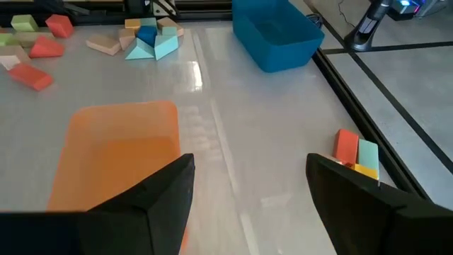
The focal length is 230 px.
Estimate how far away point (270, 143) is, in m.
0.359
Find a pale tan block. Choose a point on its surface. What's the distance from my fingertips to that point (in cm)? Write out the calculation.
Where the fingertips would meet: pixel (248, 167), depth ≈ 10.9 cm
Pale tan block: pixel (100, 42), depth ≈ 46.0 cm
Ahead = object depth - fingertip depth = 46.0 - 10.9 = 35.1 cm
Right of the fingertips ≈ -26.3 cm
Down from the fingertips ≈ -19.0 cm
Total distance = √(ahead² + right² + down²) = √(35.1² + (-26.3)² + (-19.0)²) = 47.8 cm
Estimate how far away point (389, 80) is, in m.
1.829
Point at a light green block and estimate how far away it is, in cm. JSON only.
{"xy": [23, 22], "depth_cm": 45.1}
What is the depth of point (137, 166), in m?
0.315
